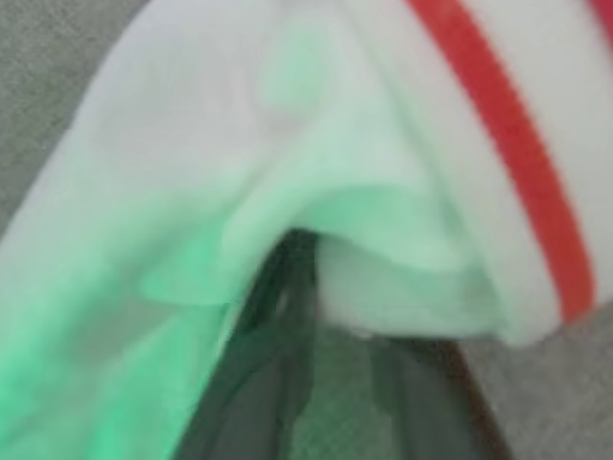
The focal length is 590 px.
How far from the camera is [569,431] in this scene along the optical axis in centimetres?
9.8

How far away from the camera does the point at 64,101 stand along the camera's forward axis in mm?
119

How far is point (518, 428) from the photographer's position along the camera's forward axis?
0.324 feet

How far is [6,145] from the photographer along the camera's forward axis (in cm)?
12.0

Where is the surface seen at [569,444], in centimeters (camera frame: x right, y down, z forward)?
(4.2, 3.4, 9.8)

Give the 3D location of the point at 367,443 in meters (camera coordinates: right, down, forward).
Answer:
(0.010, 0.034, 0.102)

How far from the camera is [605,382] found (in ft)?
0.32

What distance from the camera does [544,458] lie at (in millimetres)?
98

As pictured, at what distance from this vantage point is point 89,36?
120 mm

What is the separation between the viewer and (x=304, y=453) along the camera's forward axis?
4.05 inches

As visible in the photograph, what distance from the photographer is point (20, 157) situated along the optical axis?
11.9 cm
